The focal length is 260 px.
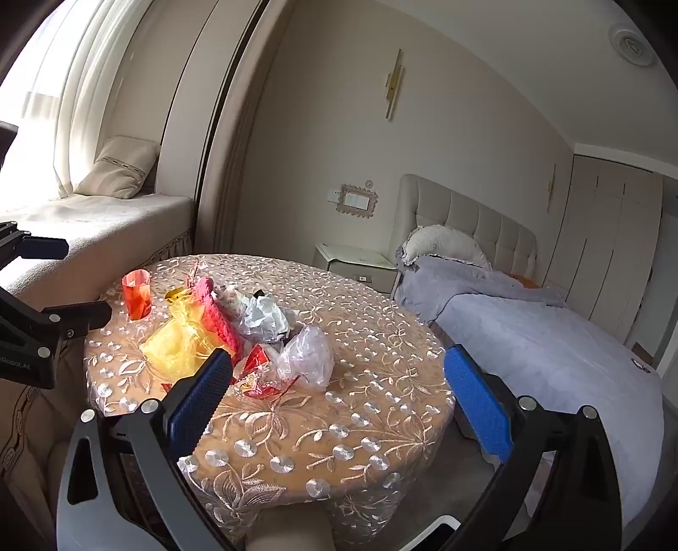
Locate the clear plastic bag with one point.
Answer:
(307, 356)

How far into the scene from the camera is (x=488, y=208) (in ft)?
6.486

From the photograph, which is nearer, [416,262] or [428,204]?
[416,262]

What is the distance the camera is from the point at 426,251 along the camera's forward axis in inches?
63.22

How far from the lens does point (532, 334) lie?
2.925 ft

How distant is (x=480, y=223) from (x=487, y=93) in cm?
125.2

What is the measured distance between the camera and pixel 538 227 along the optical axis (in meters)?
2.325

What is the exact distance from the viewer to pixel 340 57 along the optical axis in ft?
4.258

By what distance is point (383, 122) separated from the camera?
1561 millimetres

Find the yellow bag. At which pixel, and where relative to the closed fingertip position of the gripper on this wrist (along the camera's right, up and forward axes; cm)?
[176,347], offset (-19.6, -4.6, 13.3)

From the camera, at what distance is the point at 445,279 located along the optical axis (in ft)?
4.362

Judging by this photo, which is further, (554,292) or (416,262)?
(554,292)

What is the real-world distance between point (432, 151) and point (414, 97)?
44.2cm

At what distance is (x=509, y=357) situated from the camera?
2.670 ft

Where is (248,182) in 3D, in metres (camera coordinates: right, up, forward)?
(-0.563, 0.608, 1.491)

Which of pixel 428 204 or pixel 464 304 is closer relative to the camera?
pixel 464 304

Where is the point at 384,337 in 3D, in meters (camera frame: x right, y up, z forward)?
(0.099, -0.126, 0.548)

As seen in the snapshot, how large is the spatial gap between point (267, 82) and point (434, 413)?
1811 mm

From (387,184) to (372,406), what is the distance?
166.4 centimetres

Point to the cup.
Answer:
(136,294)
